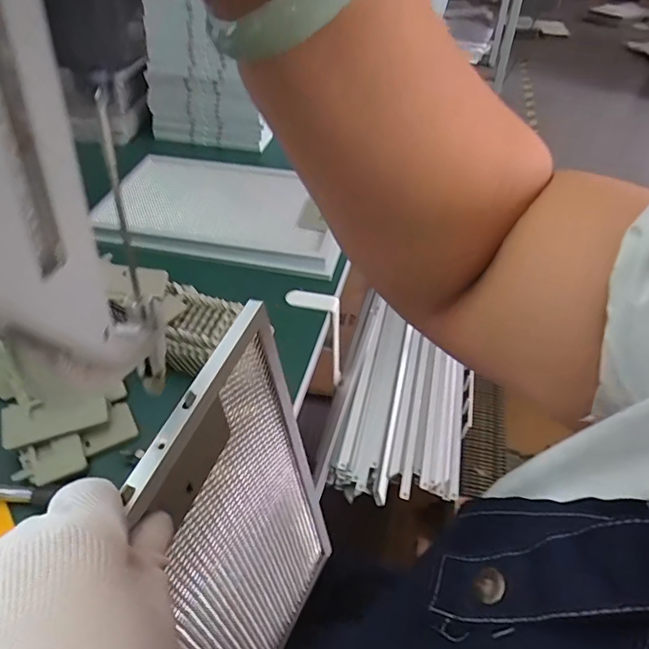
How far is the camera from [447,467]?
62.0cm

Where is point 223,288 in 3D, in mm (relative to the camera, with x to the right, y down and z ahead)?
(-138, -50, 686)

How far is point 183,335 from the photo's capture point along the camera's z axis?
0.501 meters

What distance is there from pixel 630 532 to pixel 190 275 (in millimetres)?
608

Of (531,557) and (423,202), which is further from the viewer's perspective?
(423,202)

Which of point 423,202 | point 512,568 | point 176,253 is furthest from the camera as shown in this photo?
point 176,253

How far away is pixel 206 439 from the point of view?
10.52 inches

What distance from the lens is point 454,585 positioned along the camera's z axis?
0.691 feet

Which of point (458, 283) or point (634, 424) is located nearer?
point (634, 424)

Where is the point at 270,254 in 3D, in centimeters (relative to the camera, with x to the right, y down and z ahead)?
(-6.8, -8.7, 63.1)

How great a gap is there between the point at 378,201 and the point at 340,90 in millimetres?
53

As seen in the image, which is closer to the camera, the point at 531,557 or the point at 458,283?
the point at 531,557

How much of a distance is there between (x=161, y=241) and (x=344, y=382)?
0.305 m

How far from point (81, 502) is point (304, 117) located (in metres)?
0.167

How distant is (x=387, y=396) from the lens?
0.638 m

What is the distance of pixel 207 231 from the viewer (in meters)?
0.665

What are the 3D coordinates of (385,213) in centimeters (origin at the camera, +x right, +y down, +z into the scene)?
(2.8, -5.2, 23.6)

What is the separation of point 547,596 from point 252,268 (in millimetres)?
524

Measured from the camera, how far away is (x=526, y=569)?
7.57 inches

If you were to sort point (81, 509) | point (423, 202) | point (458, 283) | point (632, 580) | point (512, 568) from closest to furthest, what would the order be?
point (632, 580), point (81, 509), point (512, 568), point (423, 202), point (458, 283)

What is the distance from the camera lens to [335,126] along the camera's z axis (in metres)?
0.203

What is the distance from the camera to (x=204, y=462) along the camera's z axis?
0.875ft

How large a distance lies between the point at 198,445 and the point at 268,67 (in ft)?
0.594
